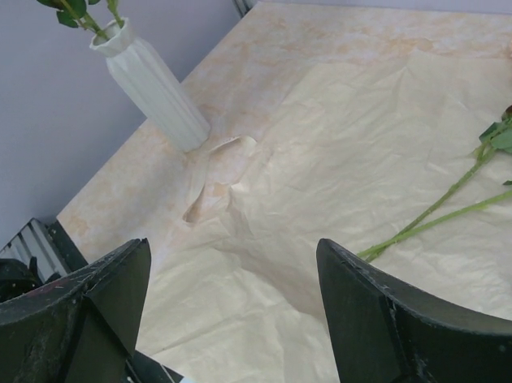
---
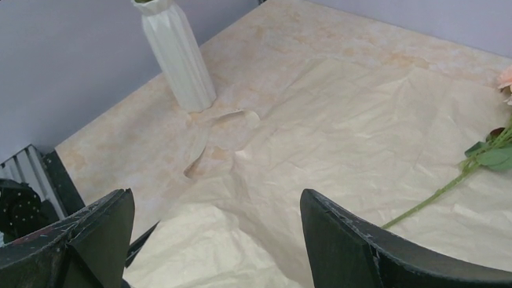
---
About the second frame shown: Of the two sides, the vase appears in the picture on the left.
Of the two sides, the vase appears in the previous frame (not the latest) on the left.
